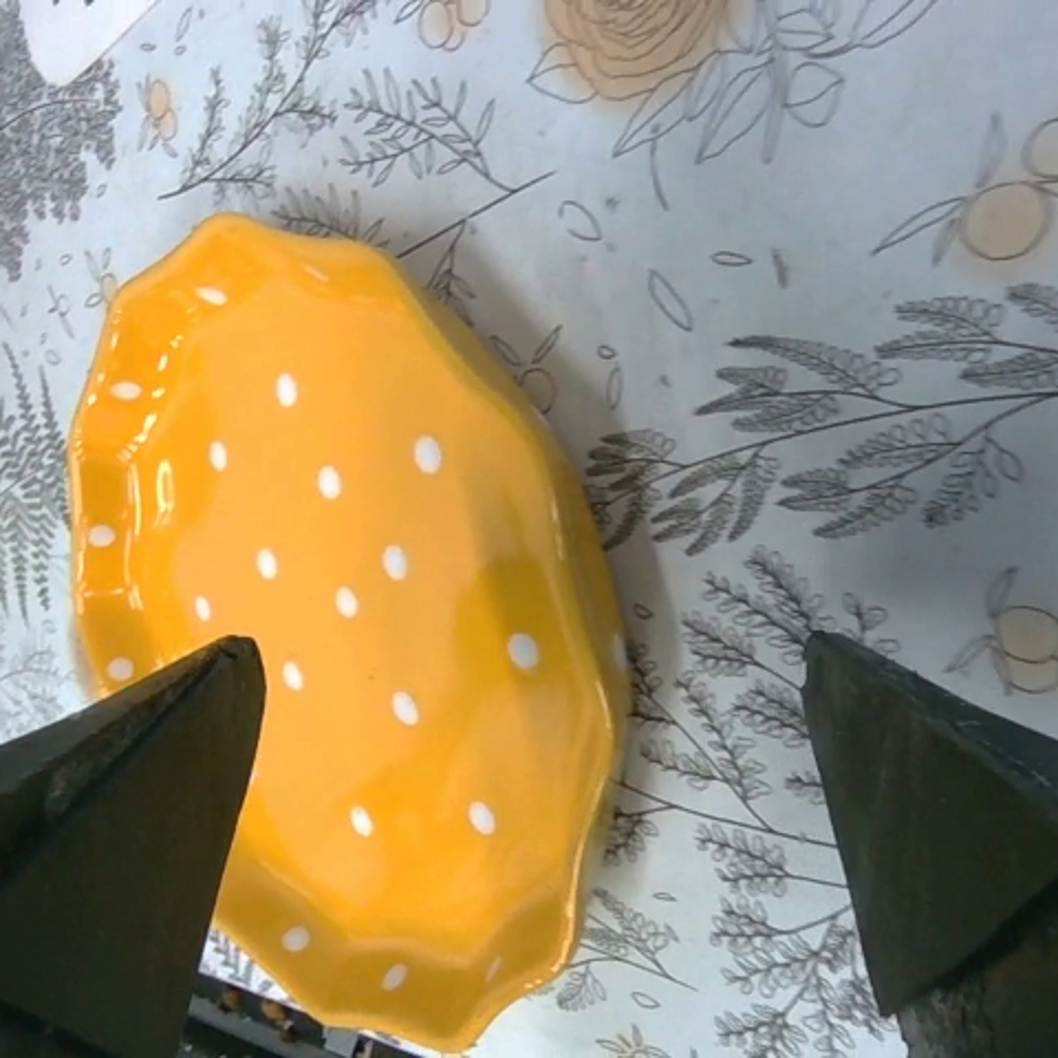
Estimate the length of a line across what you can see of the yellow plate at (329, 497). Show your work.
Actual size ≈ 18.0 cm
Edges: (171, 254), (539, 982)
Size in pixels = √((539 − 171)² + (982 − 254)²) = 816 px
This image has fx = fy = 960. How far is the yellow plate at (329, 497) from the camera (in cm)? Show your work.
Distance = focal length × actual size ÷ size in pixels = 960 × 18.0 ÷ 816 = 21.2 cm
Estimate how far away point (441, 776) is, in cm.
21.9
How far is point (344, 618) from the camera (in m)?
0.230
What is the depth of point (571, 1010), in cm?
21.9
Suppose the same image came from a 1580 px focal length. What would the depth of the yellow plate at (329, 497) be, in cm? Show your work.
Distance = focal length × actual size ÷ size in pixels = 1580 × 18.0 ÷ 816 = 34.9 cm
